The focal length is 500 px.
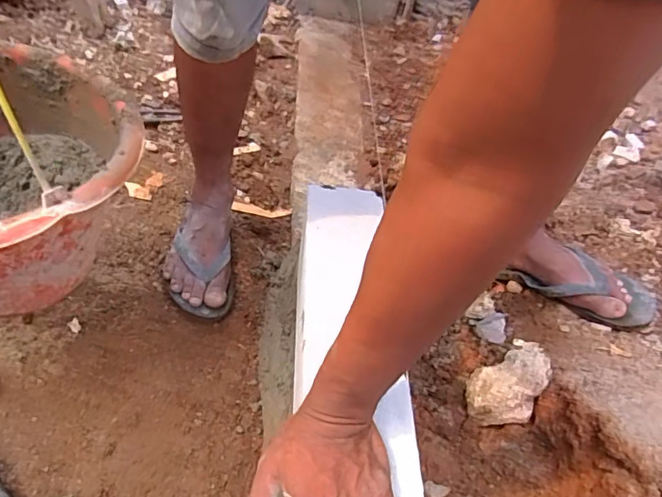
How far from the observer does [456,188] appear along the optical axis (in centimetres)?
26.0

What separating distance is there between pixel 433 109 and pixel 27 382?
23.48 inches

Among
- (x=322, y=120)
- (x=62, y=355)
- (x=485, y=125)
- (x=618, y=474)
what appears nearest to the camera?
(x=485, y=125)

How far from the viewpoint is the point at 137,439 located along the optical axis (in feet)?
1.891

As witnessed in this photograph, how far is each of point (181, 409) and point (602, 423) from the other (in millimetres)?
510

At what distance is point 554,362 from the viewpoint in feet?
2.348

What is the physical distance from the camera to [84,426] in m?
0.578

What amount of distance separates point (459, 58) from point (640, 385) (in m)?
0.601

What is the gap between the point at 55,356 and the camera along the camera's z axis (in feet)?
2.046

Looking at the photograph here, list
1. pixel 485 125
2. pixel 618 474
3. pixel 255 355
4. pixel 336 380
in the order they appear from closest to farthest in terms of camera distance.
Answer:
pixel 485 125 < pixel 336 380 < pixel 618 474 < pixel 255 355

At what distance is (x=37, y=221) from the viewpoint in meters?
0.401

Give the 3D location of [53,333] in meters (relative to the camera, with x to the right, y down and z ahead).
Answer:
(-0.383, 0.118, 0.650)

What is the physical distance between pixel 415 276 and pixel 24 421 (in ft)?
1.749

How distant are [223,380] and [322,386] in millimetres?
349

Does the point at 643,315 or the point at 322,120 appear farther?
the point at 322,120

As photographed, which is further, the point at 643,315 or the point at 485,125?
the point at 643,315

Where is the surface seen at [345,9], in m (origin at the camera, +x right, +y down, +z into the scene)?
(0.036, -0.732, 1.584)

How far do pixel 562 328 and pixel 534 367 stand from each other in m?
0.113

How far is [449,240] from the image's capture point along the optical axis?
0.901 ft

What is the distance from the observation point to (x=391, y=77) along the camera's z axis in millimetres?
1393

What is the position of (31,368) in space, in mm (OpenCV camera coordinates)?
(-386, 155, 603)

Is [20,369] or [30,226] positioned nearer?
[30,226]

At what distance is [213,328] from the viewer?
2.384 feet
